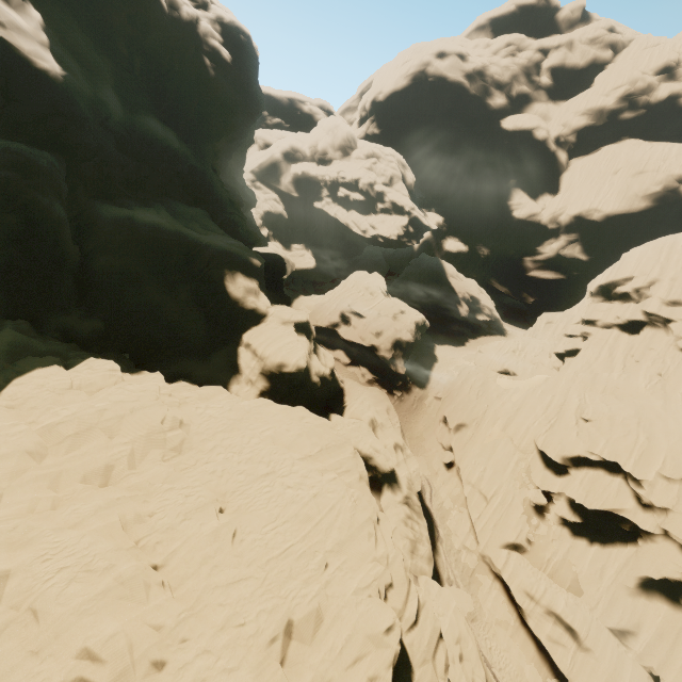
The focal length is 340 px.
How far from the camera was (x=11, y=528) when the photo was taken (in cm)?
1162

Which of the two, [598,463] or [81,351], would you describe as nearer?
[81,351]

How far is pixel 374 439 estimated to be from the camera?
2923 cm

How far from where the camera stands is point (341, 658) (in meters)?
13.2

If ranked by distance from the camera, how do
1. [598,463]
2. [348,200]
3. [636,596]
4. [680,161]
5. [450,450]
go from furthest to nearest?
[680,161], [348,200], [450,450], [598,463], [636,596]

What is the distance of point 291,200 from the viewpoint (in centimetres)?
6831

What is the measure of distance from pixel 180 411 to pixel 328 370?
50.4 feet

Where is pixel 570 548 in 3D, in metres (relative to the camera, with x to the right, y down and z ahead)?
(18.34, 16.55, 27.23)

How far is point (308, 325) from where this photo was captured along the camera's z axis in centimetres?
3288

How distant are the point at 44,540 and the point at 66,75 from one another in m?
29.5

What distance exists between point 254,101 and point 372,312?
98.7 ft

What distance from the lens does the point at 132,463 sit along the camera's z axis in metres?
16.0

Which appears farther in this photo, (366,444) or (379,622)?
(366,444)

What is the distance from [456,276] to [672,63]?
72.8m

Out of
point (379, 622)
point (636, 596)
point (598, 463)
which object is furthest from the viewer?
point (598, 463)

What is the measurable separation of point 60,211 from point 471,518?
40245mm

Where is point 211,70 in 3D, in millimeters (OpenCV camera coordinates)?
(-13728, -28643, 36156)

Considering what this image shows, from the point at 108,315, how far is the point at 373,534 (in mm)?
23182

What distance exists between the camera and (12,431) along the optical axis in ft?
46.5

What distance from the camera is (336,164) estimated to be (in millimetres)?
67625

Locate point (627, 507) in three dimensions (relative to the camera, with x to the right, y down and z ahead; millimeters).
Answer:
(21186, 12349, 25250)

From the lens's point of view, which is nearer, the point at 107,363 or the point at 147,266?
the point at 107,363

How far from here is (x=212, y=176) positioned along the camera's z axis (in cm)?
3825
